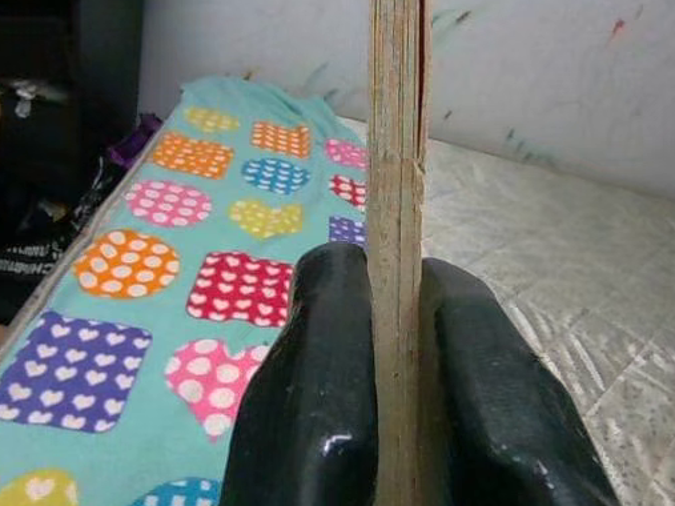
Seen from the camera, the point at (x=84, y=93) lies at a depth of 106.9 centimeters.
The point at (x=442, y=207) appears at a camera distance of 109.8 centimeters.
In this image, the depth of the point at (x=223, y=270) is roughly 74.0 centimeters.
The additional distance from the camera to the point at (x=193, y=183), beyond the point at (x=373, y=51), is 81.0 centimeters.
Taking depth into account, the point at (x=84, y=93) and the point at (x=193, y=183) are 36.5 centimeters apart.
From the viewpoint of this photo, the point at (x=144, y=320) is 63.0 centimeters away.
